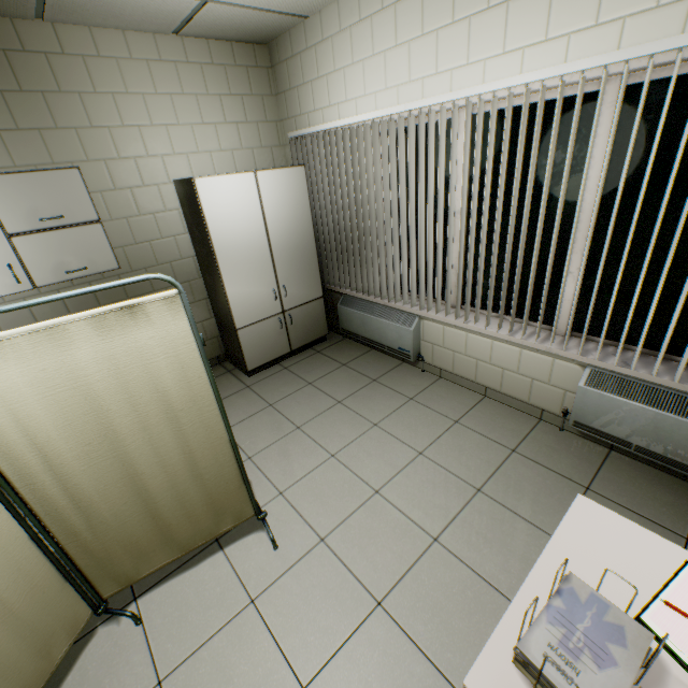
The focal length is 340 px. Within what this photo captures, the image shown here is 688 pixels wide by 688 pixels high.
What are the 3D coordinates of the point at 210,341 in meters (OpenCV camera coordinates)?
(-1.66, -0.03, 4.26)

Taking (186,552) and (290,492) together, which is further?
(290,492)

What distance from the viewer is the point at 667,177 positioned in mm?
1959

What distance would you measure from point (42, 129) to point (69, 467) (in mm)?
2893

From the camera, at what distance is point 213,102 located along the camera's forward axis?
11.6ft

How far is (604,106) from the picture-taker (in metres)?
2.01

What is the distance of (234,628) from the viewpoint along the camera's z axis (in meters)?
1.82

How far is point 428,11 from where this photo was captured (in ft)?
7.86

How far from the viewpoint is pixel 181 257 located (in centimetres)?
376

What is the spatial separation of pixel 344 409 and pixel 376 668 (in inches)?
76.4

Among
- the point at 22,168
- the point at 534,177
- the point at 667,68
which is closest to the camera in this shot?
the point at 667,68

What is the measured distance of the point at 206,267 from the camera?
3.62 meters

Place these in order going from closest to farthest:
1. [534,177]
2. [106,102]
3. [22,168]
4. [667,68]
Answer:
[667,68], [534,177], [22,168], [106,102]

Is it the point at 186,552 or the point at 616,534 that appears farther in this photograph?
the point at 186,552

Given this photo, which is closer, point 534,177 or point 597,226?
point 597,226

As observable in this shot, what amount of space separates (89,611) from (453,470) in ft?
7.61

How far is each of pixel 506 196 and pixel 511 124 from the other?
1.55 ft

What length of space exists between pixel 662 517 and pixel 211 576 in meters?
2.76

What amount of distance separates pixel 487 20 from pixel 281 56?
92.8 inches

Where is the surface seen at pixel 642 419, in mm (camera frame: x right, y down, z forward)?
(1948, 495, 2246)

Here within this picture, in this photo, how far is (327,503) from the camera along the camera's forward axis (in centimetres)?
243

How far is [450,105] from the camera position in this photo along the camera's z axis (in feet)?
8.21

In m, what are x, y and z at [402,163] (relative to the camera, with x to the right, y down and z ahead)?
(0.50, -1.54, 2.93)
